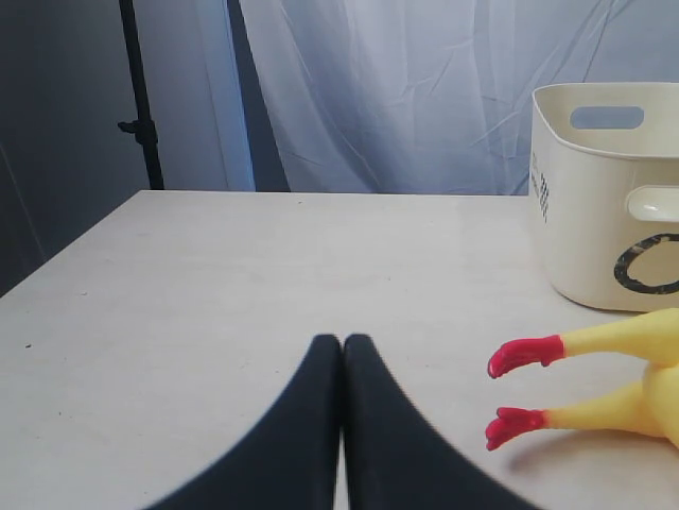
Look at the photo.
> For this image, determine the depth of point (637, 458).
A) 61.0 cm B) 32.4 cm
B
> Tell me if point (453, 71) is nearer to the camera than 54 cm.
A) Yes B) No
B
> Could you work out the distance between point (530, 376) and point (64, 27)?
A) 180.4 cm B) 114.0 cm C) 45.6 cm D) 72.1 cm
B
> Identify whichever of point (253, 329) and point (530, 376) lies farther from the camera.
A) point (253, 329) B) point (530, 376)
A
> quick q: point (417, 21) farther from cam than point (656, 151)?
A) No B) Yes
B
> how far away is point (64, 27) from the camera in this shot
A) 158.3 cm B) 110.2 cm
B
> What's the spatial distance between point (453, 71) and point (656, 151)?
A) 19.1 cm B) 30.1 cm C) 47.4 cm
B
> How far apart are point (417, 21) and point (253, 329) in real space, point to point?
A) 33.0 cm B) 81.9 cm C) 52.0 cm D) 20.9 cm
C
